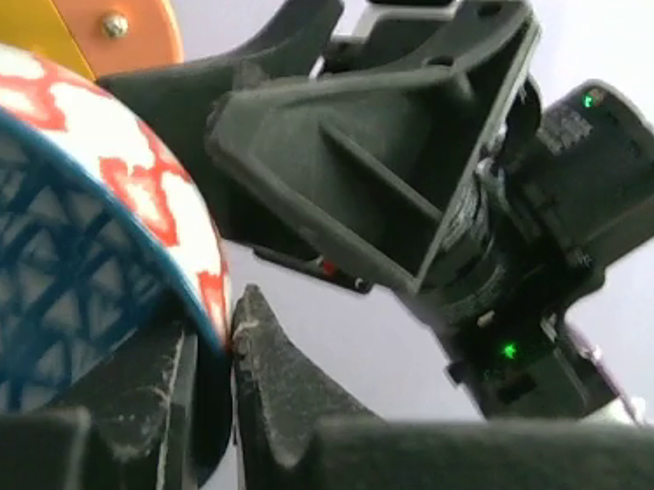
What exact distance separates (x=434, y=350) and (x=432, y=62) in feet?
2.17

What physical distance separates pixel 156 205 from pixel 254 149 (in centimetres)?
5.9

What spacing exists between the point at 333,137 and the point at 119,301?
0.07 meters

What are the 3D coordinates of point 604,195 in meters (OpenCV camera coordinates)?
(0.110, -0.021, 0.293)

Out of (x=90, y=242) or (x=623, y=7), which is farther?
(x=623, y=7)

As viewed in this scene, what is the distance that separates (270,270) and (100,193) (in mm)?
728

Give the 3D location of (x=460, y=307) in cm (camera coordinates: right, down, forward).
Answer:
(5.6, 2.6, 30.7)

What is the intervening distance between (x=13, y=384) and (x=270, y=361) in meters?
0.10

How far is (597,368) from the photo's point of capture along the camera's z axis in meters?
0.34

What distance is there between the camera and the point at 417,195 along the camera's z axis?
20.4 centimetres

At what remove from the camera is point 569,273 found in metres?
0.32

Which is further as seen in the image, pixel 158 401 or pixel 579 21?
pixel 579 21

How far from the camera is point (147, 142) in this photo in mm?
111

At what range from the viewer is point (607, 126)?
0.947ft

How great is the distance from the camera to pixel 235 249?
814mm

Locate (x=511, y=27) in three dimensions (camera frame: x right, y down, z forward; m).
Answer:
(0.056, -0.067, 0.216)

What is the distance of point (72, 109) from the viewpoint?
9.9 centimetres

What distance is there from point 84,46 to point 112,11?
35 millimetres

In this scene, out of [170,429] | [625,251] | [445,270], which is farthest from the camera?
[625,251]

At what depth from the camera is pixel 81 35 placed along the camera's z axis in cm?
50.5

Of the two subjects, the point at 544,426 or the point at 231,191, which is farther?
the point at 231,191

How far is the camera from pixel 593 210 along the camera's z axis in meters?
0.29

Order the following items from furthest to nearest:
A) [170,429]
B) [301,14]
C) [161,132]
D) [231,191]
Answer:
[301,14] → [231,191] → [161,132] → [170,429]
